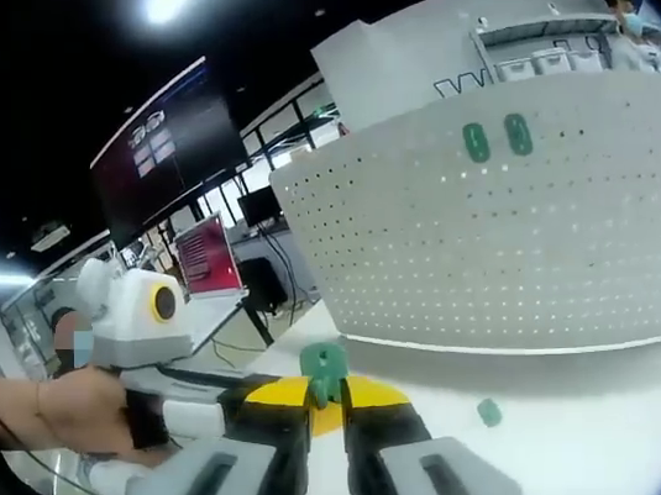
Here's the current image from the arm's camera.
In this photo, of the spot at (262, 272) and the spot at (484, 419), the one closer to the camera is the spot at (484, 419).
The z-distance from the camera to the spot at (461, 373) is thirty-three centimetres.
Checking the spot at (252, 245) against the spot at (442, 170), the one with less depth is the spot at (442, 170).
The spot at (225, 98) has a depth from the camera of fifty-three centimetres.
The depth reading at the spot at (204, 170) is fifty-eight centimetres.
